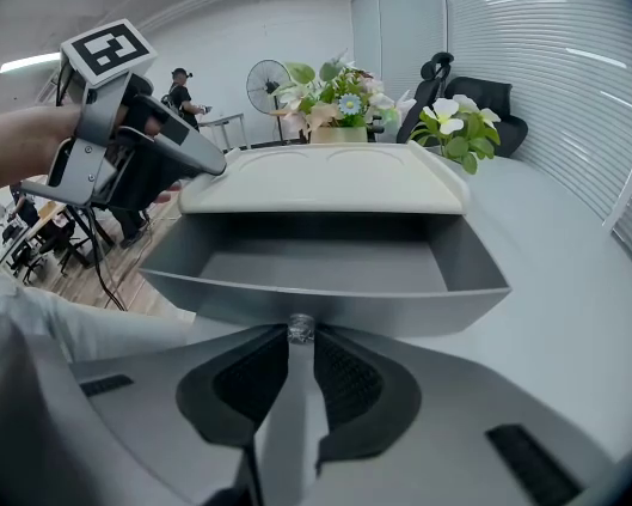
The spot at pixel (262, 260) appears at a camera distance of 17.1 cm.
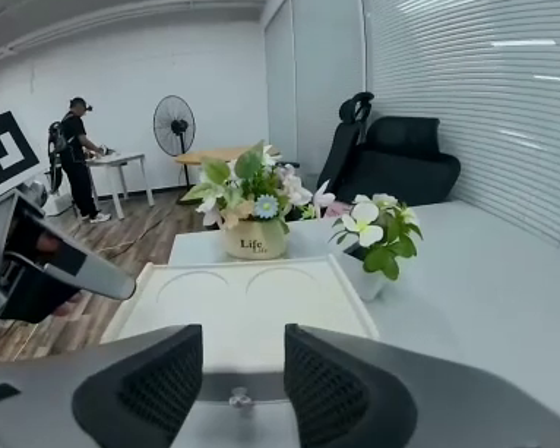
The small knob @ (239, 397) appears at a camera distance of 15.9 cm.
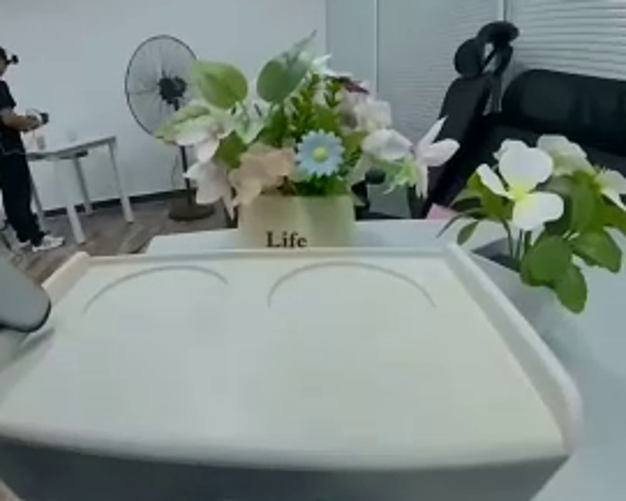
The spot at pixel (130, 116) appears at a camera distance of 313.1 cm.
